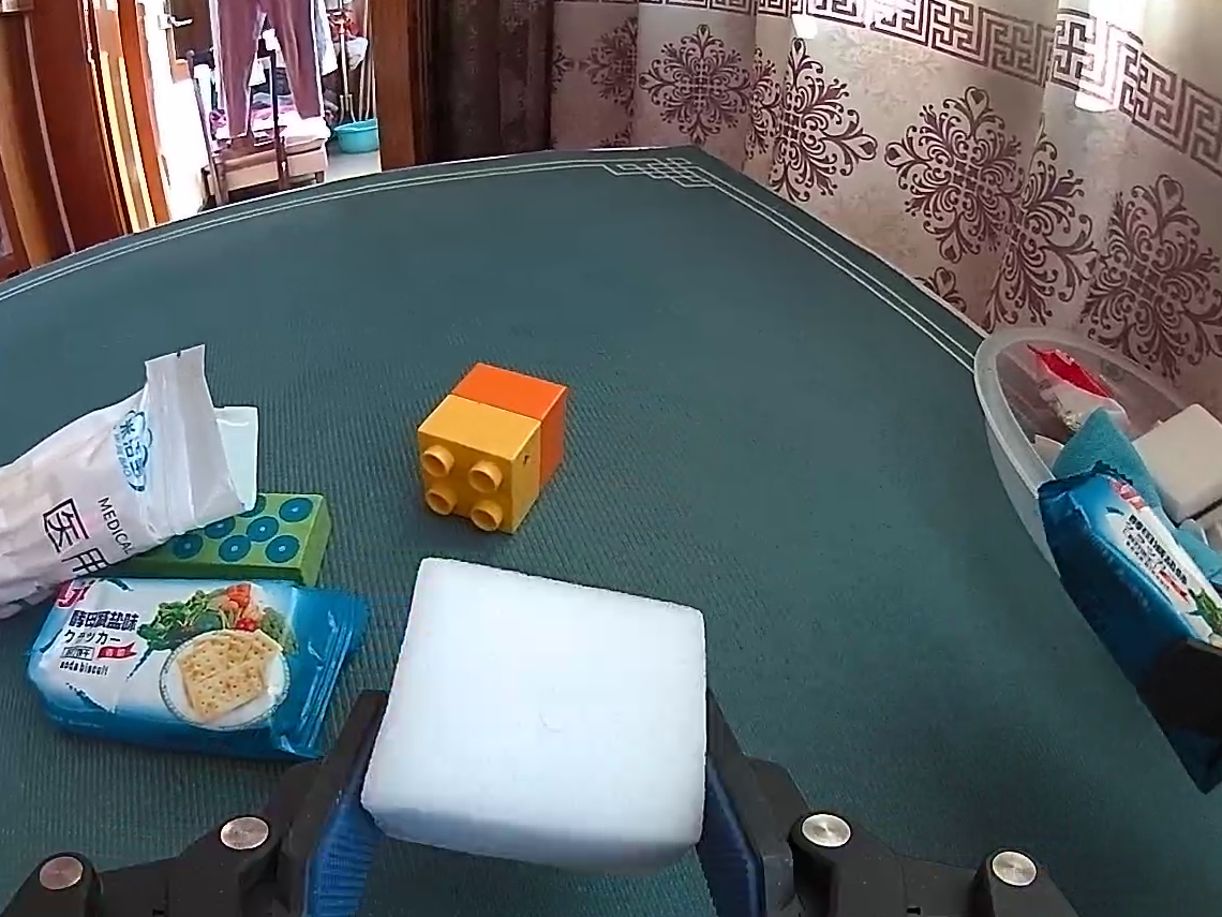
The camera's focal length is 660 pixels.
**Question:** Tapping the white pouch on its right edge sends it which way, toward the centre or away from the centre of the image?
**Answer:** away from the centre

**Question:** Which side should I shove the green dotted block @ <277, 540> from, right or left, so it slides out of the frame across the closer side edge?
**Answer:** right

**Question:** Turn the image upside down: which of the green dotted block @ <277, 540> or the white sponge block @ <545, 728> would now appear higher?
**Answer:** the white sponge block

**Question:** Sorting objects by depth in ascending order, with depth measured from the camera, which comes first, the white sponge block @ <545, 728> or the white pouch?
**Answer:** the white sponge block

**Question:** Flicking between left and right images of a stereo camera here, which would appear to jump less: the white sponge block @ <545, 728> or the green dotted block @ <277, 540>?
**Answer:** the green dotted block

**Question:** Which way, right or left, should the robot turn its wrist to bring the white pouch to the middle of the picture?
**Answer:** left

